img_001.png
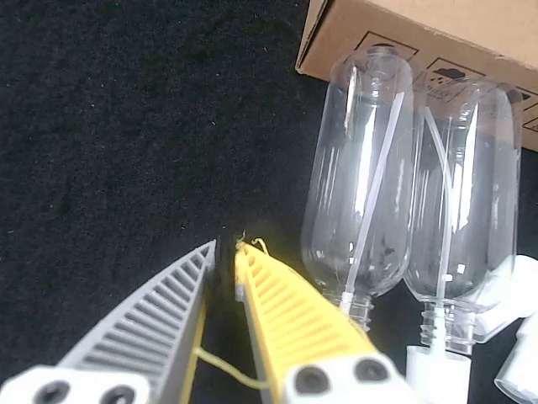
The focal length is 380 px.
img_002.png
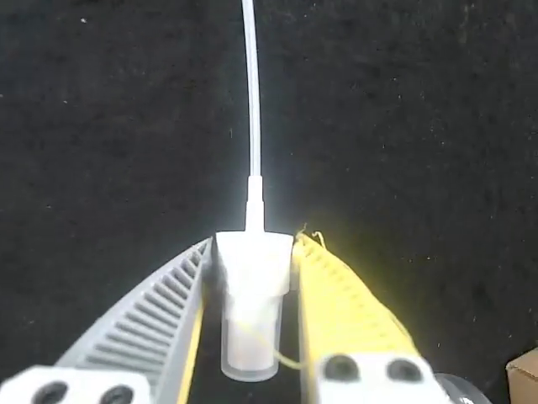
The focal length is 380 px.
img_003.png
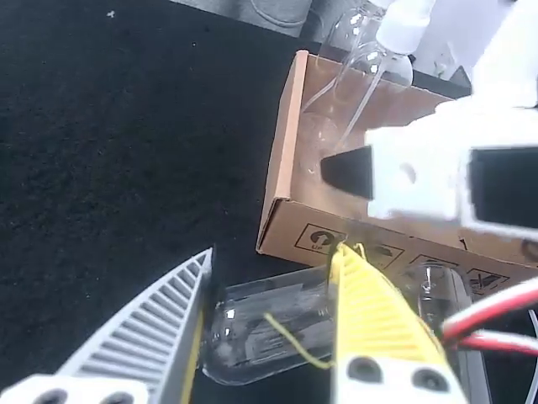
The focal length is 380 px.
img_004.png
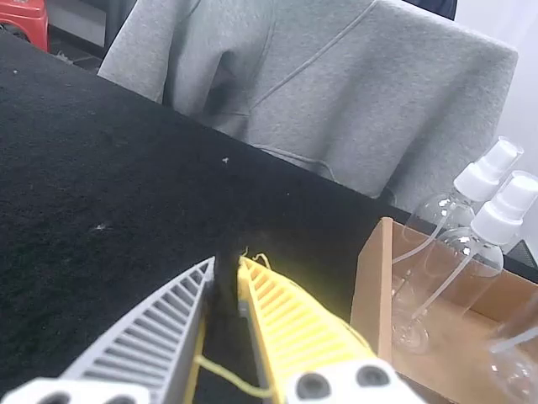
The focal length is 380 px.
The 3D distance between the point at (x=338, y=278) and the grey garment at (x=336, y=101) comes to 28.0 centimetres.
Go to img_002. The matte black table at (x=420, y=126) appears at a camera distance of 18.2 centimetres.
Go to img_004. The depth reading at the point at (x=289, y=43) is 48.7 centimetres.
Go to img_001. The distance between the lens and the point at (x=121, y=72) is 17.4 centimetres.
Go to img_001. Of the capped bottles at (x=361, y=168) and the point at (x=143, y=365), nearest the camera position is the point at (x=143, y=365).
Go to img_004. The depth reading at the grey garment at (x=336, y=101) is 51.3 centimetres.
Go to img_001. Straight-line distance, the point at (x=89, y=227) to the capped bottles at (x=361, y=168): 10.9 centimetres.
